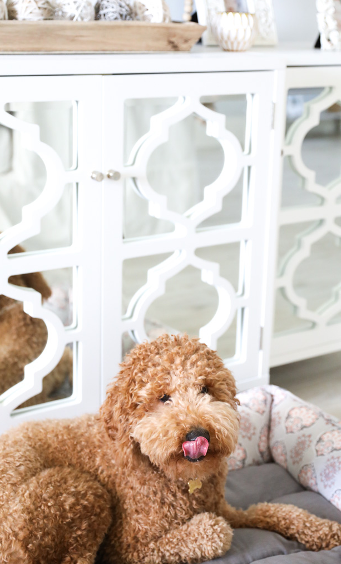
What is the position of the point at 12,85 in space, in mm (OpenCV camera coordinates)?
(-278, -345, 1172)

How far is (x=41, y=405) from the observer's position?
140cm

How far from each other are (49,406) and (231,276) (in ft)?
1.75

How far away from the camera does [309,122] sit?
5.44 feet

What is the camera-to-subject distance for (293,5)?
2052 mm

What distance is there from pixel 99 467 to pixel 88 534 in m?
0.10

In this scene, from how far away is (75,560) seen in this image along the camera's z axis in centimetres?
95

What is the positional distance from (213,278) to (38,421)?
1.88ft

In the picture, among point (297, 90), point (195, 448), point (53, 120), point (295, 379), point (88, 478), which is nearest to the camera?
point (195, 448)

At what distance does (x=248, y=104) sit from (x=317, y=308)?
697 mm

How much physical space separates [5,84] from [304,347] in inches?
43.0

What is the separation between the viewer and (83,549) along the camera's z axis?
0.97 metres

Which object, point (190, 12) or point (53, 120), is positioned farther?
point (190, 12)

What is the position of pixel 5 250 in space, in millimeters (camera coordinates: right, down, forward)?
(-311, -59, 1252)

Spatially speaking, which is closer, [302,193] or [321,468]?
[321,468]

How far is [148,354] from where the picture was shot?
3.17 feet

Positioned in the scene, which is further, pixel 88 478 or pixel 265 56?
pixel 265 56

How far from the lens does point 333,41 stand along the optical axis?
5.82 ft

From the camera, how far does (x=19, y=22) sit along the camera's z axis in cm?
122

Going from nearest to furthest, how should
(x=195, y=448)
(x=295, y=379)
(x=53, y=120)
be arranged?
(x=195, y=448), (x=53, y=120), (x=295, y=379)

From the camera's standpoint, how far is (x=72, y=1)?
1.34 metres

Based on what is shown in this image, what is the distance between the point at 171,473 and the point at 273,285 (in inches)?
31.4

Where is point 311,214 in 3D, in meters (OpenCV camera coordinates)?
(0.37, -0.18, 1.75)
